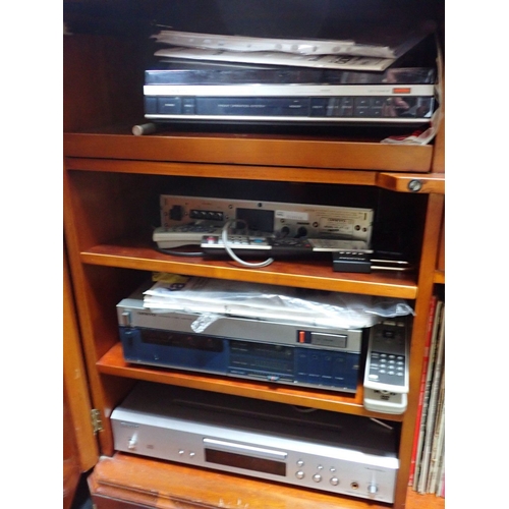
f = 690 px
Input: How far does the silver stereo receiver @ x=260, y=439 lie from the point of view of this shot? Round it.
Output: 42 inches.
Input: What's the range from the camera to the wood shelf @ x=249, y=151? Round it.
Output: 35 inches.
Input: Looking at this photo, what's the depth of the clear plastic bag @ x=270, y=303? Round it.
Output: 39 inches.
Input: please estimate depth for the spot at x=423, y=419
Round it.
Output: 39 inches.
